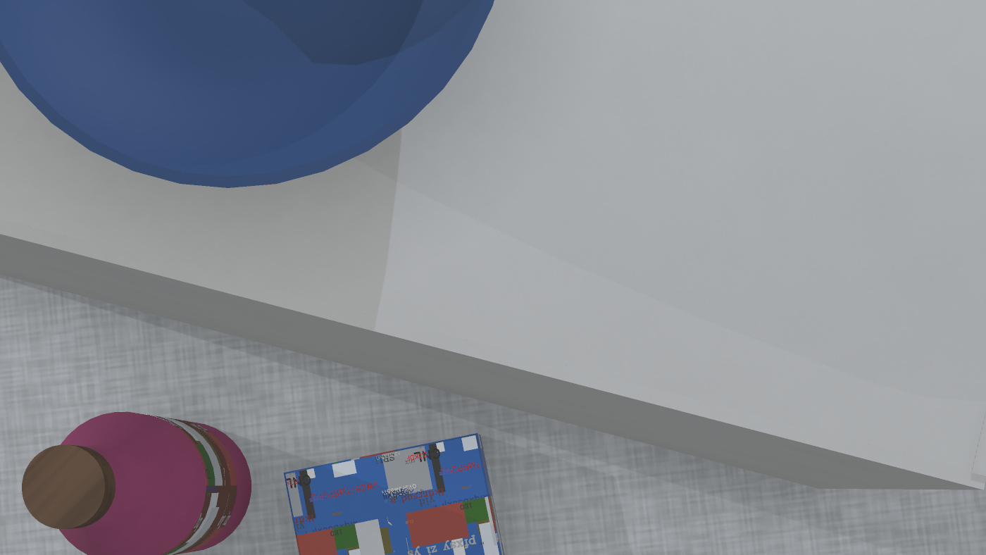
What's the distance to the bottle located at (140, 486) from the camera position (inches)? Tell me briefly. It's roughly 32.4 inches from the lens.
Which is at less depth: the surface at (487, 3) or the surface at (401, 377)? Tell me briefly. I'd say the surface at (487, 3).
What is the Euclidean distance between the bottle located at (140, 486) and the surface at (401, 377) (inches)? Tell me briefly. That's roughly 7.0 inches.
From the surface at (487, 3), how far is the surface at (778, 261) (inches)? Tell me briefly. I'd say 4.0 inches.
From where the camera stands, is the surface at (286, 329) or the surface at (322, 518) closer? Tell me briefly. Looks like the surface at (286, 329).
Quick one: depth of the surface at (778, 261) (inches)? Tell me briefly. 22.3 inches, roughly.
